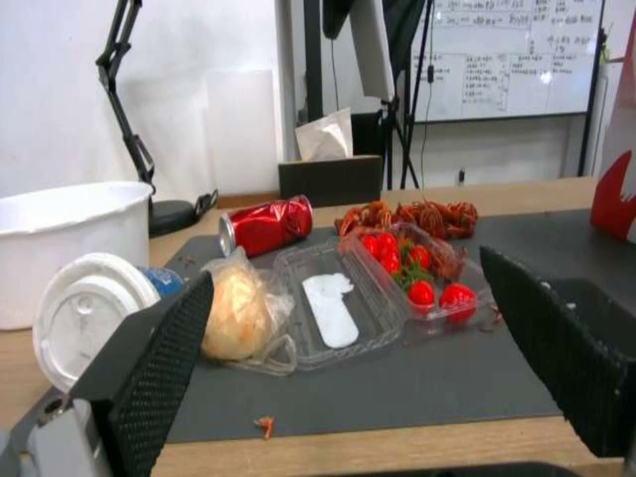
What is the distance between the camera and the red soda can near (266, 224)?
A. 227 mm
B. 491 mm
B

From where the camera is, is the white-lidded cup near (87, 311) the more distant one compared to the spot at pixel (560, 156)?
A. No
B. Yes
A

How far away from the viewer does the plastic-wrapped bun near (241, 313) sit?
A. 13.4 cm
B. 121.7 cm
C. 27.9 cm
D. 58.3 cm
C

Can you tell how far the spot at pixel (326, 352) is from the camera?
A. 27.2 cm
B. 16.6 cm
A

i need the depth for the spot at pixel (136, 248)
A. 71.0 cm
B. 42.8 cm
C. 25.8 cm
B

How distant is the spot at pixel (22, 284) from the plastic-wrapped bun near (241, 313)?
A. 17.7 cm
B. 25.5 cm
B

